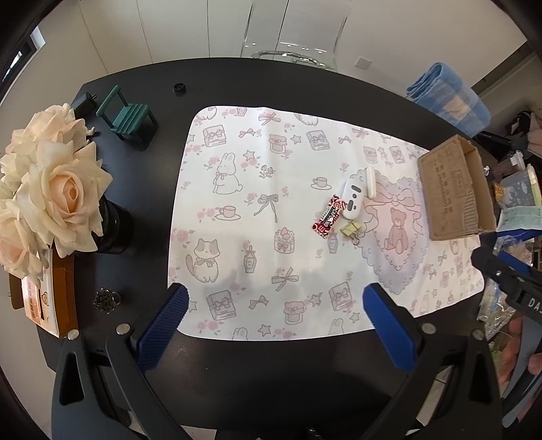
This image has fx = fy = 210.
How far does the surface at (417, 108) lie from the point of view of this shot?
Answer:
roughly 44.2 centimetres
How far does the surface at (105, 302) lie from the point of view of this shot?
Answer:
roughly 20.9 centimetres
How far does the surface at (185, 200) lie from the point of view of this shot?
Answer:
roughly 29.4 centimetres
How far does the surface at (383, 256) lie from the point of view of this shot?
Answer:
roughly 33.1 centimetres
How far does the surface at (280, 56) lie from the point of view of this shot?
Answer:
roughly 79.0 centimetres
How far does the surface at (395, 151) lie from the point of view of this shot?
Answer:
roughly 38.1 centimetres
